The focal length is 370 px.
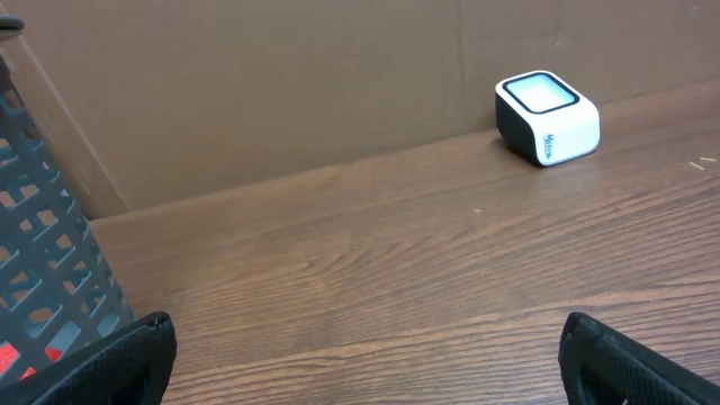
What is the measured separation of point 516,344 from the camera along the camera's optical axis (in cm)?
26.7

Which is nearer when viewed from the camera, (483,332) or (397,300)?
(483,332)

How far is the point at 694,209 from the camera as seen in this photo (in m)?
0.343

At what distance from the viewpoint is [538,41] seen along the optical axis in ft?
1.807

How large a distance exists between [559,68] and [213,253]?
58.4cm

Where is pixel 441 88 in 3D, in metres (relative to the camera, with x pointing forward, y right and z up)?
(0.586, 0.129, 0.185)

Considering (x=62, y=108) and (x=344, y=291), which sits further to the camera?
(x=62, y=108)

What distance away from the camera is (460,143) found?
590mm

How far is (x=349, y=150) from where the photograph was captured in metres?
0.640

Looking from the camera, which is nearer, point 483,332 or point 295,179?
point 483,332

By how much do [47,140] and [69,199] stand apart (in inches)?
20.93

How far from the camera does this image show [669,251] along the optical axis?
30.7 centimetres

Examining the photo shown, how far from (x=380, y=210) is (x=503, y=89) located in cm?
23.9

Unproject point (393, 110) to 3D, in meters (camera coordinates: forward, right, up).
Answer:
(0.605, 0.053, 0.153)

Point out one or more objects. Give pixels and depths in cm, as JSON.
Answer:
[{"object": "scanner", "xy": [548, 117], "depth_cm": 45.0}, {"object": "basket", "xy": [45, 259], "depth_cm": 23.1}]

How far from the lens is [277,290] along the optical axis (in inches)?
15.04

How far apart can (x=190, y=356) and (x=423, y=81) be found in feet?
1.603

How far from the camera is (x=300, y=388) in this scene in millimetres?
277
